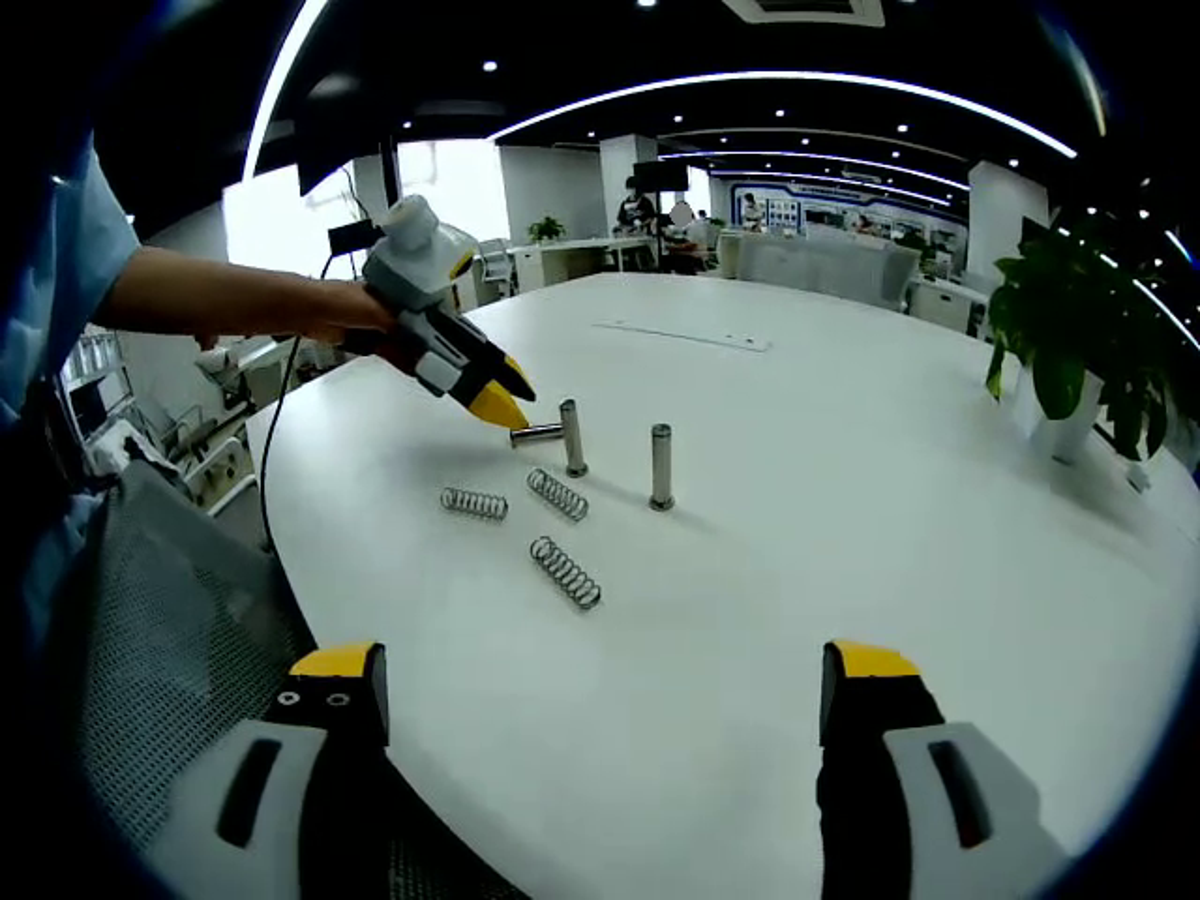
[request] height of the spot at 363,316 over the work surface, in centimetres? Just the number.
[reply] 14.4
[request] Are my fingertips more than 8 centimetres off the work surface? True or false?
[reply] false
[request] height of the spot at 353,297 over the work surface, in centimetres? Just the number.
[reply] 15.9
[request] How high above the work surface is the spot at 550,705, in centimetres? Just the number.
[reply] 0.0
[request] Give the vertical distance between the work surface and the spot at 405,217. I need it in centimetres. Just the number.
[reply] 20.6
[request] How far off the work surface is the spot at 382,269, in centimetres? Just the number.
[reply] 17.3
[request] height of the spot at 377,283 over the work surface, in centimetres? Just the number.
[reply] 16.4
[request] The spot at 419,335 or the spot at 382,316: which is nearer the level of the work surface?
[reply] spot at 419,335
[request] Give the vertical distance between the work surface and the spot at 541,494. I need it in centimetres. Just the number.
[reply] 0.0
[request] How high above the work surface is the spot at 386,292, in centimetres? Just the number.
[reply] 15.5
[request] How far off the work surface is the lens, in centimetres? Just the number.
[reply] 17.4
